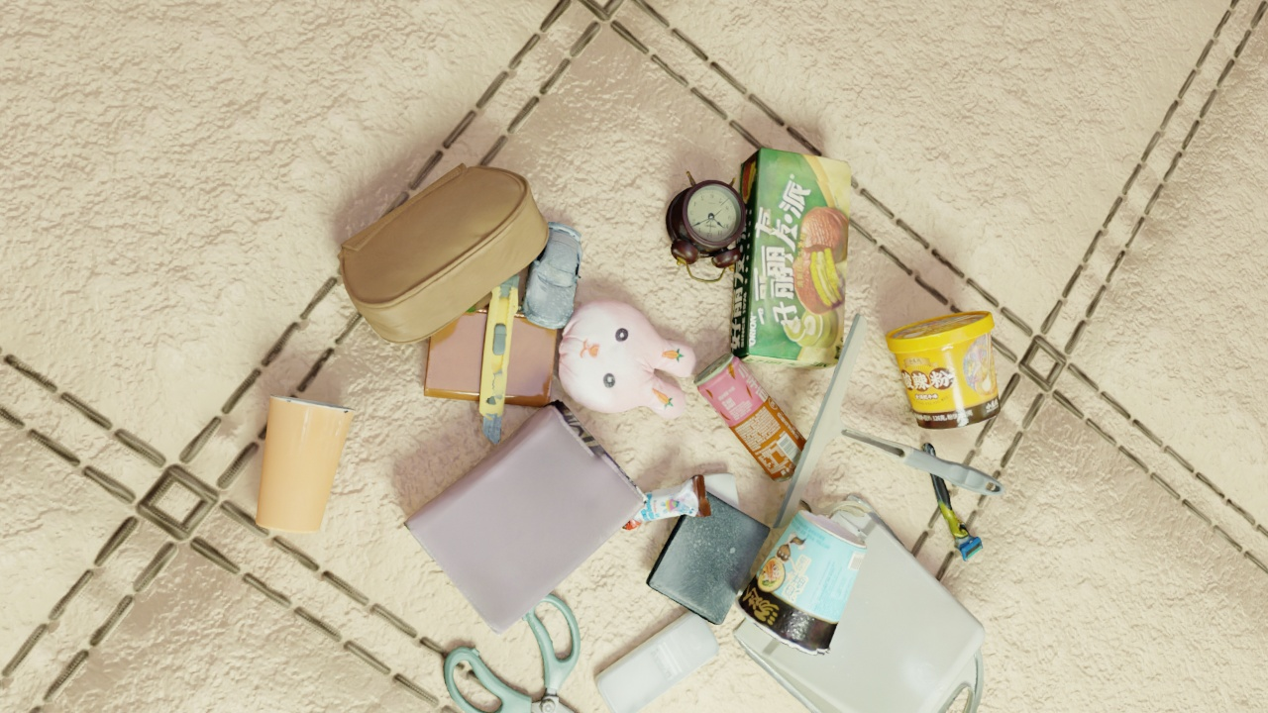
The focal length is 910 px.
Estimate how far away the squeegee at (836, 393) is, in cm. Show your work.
Edges: (786, 490), (1002, 490)
Real size across the line of sight ≈ 24.0 cm
Apparent size = 1002 - 786 = 216 px
Depth = focal length × real size / apparent size = 910 × 24.0 / 216 = 101.1 cm
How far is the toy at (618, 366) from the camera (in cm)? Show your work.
Edges: (557, 359), (696, 359)
Real size across the line of sight ≈ 14.9 cm
Apparent size = 696 - 557 = 139 px
Depth = focal length × real size / apparent size = 910 × 14.9 / 139 = 97.5 cm
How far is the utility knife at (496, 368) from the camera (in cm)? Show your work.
Edges: (514, 275), (490, 441)
Real size across the line of sight ≈ 17.2 cm
Apparent size = √((514 - 490)² + (441 - 275)²) = 168 px
Depth = focal length × real size / apparent size = 910 × 17.2 / 168 = 93.2 cm
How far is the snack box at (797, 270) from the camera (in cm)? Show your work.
Edges: (797, 153), (784, 364)
Real size across the line of sight ≈ 24.1 cm
Apparent size = √((797 - 784)² + (364 - 153)²) = 211 px
Depth = focal length × real size / apparent size = 910 × 24.1 / 211 = 103.9 cm
